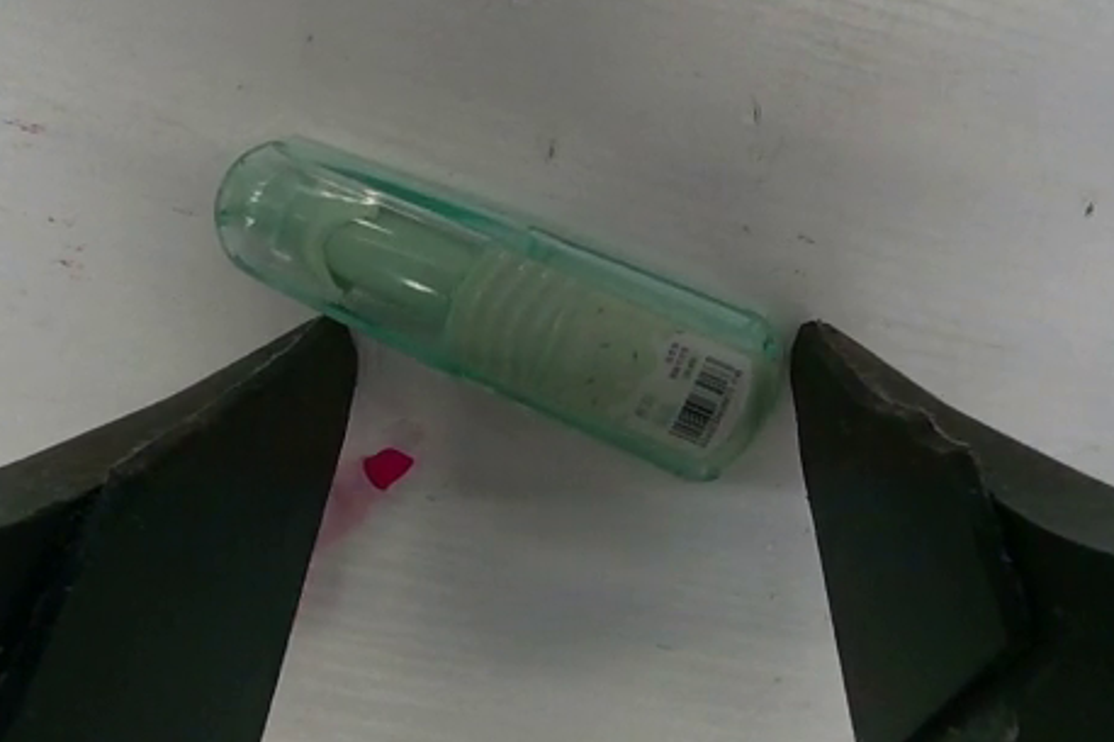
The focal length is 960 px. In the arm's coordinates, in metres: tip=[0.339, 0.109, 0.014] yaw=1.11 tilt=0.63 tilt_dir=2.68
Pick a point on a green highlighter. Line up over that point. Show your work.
Green highlighter: pixel (614, 349)
Going straight down, the gripper lands at: (570, 341)
Offset right in the picture ≈ 0.008 m
Offset up in the picture ≈ 0.003 m
Picture right, in the arm's axes = (cos(yaw), sin(yaw)) = (cos(1.11), sin(1.11)) = (0.445, 0.896)
Picture up, in the arm's axes = (-sin(yaw), cos(yaw)) = (-0.896, 0.445)
Move = offset right * picture right + offset up * picture up = 0.008 * (0.445, 0.896) + 0.003 * (-0.896, 0.445) = (0.001, 0.009) m
Target = tip + move = (0.339, 0.109) + (0.001, 0.009) = (0.340, 0.118) m
Length of the move = sqrt(0.001^2 + 0.009^2) = 0.009 m
Already lined up (within 0.02 m)? 0.009 < 0.02, so yes
